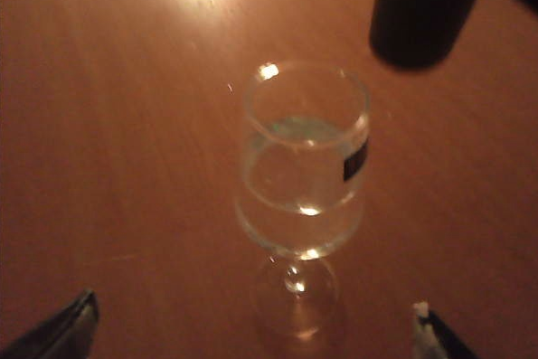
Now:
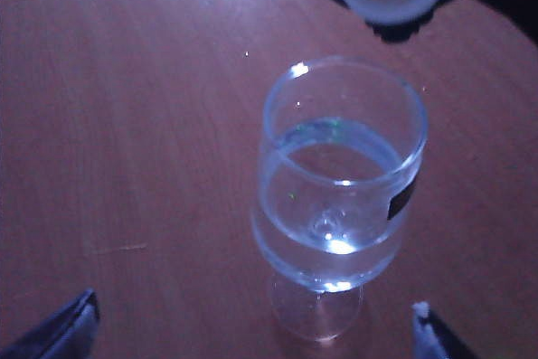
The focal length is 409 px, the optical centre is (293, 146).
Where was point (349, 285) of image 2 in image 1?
[319, 253]
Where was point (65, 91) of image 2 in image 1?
[61, 123]
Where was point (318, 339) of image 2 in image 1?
[298, 335]
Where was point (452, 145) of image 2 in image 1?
[415, 161]
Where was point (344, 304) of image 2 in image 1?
[320, 302]
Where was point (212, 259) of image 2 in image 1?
[198, 266]
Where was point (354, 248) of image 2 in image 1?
[316, 208]
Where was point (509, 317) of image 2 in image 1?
[472, 309]
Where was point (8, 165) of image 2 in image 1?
[6, 189]
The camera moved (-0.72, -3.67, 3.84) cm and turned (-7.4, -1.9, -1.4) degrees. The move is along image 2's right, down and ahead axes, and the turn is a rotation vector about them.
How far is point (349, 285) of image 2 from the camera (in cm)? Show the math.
Same point in image 1: (319, 253)
Lens distortion: small
Without the rotation = (319, 253) rotated by (7.4, 1.9, 1.4) degrees = (330, 199)
Parallax in y = 199 - 285 = -86 px
Pixels from centre = 199 - 146 = 53 px
Depth = (focal length * move down - pixels from centre * move ahead) / parallax = (409 * (-3.67) - 53 * 3.84) / (-86) = (-1501.03 - 203.52) / (-86) = -1704.55 / (-86) = 19.8 cm
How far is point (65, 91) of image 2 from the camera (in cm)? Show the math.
Same point in image 1: (61, 123)
Lens distortion: small
Without the rotation = (61, 123) rotated by (7.4, 1.9, 1.4) degrees = (76, 65)
Parallax in y = 65 - 91 = -26 px
Pixels from centre = 65 - 146 = -81 px
Depth = (focal length * move down - pixels from centre * move ahead) / parallax = (409 * (-3.67) - (-81) * 3.84) / (-26) = (-1501.03 - (-311.04)) / (-26) = -1189.99 / (-26) = 45.8 cm
